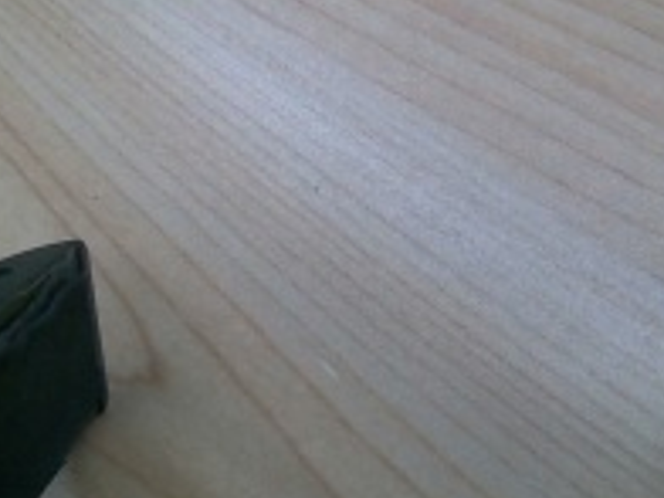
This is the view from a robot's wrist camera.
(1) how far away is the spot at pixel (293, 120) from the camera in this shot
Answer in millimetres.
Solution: About 142 millimetres.
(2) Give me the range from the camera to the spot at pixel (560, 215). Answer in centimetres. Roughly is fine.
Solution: About 13 centimetres.
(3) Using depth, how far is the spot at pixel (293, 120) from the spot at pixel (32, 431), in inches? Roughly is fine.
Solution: About 3 inches.
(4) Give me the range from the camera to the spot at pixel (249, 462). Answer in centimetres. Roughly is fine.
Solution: About 12 centimetres.
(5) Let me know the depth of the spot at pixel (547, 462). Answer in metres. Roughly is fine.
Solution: About 0.12 metres.
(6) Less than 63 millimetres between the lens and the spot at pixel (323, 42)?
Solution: No.
